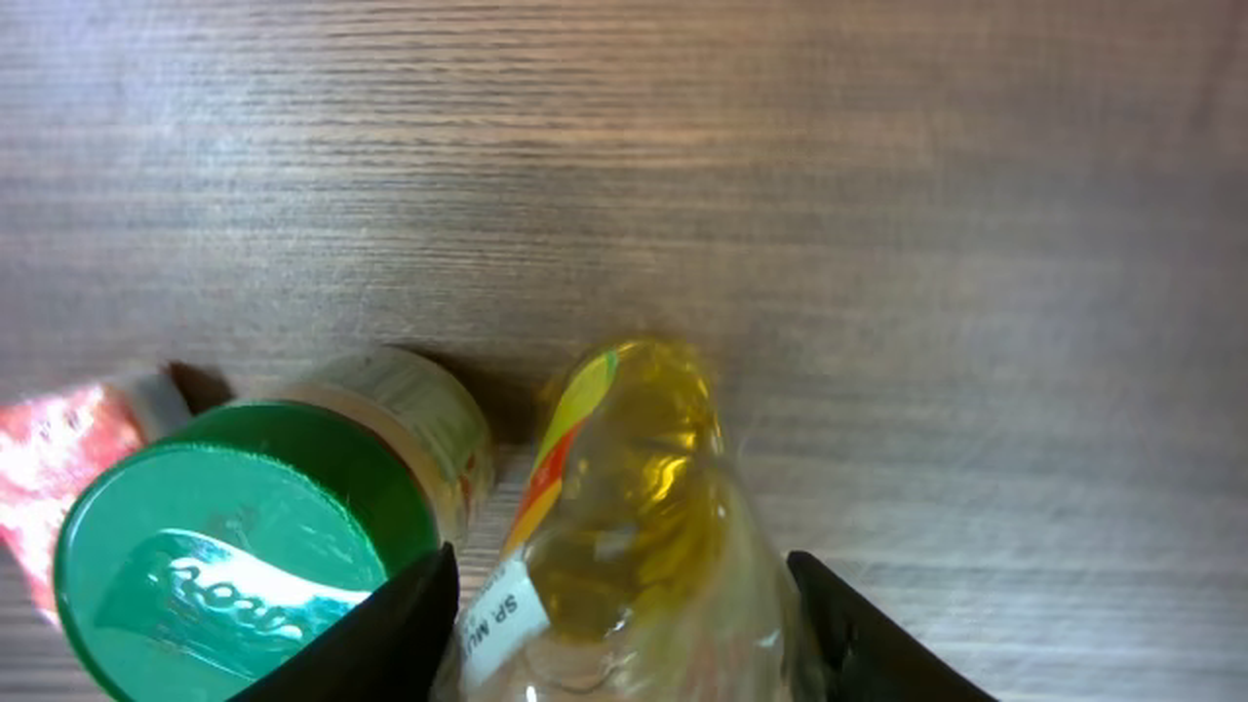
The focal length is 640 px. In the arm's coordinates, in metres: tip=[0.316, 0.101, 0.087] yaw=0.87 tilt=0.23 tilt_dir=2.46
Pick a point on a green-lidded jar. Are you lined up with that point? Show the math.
Green-lidded jar: at (240, 533)
Spot straight below the gripper: (620, 400)
Error right in the image ~ -0.068 m
Error up in the image ~ -0.003 m
Image right, in the arm's axes = (cos(yaw), sin(yaw)) = (cos(0.87), sin(0.87)) = (0.645, 0.764)
Image up, in the arm's axes = (-sin(yaw), cos(yaw)) = (-0.764, 0.645)
Move = error right * image right + error up * image up = -0.068 * (0.645, 0.764) + (-0.003) * (-0.764, 0.645) = (-0.042, -0.054) m
New position = tip + move = (0.316, 0.101) + (-0.042, -0.054) = (0.274, 0.047) m
Length of the move = sqrt((-0.042)**2 + (-0.054)**2) = 0.068 m
Lined up (within 0.02 m)? 0.068 >= 0.02, so no
